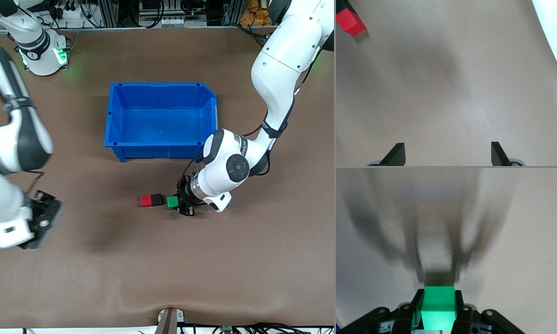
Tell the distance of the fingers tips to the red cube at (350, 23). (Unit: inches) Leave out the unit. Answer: 12.9
